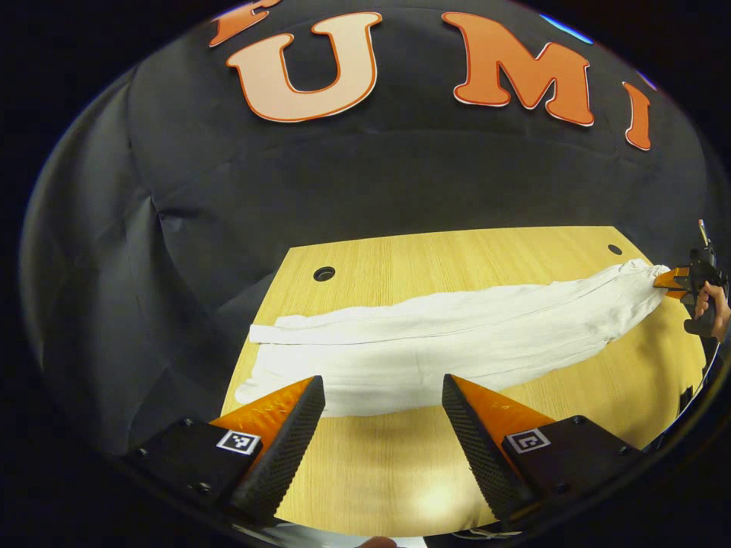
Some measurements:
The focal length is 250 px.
The surface at column 248, row 130 to the surface at column 469, row 313, how far? Tell me briefly.
That's roughly 59.7cm.
Seen from the camera, which is farther off, the surface at column 260, row 161 or the surface at column 520, row 352? Tell me briefly.
The surface at column 260, row 161 is further.
Is the surface at column 469, row 313 nearer than 20cm to the camera or not? (yes/no)
No
What distance is the surface at column 508, row 441 from the camera at? Tell me briefly.
I'd estimate 5.8cm.
Roughly how much farther back than the surface at column 302, row 428 is the surface at column 248, row 130? Tell me briefly.
My estimate is 29.3cm.
What's the z-distance of the surface at column 461, row 107 from the camera? Tell me briefly.
32.8cm.
What's the spatial distance between the surface at column 461, row 107 and the surface at column 508, row 441? Tell me briefly.
52.1cm or so.
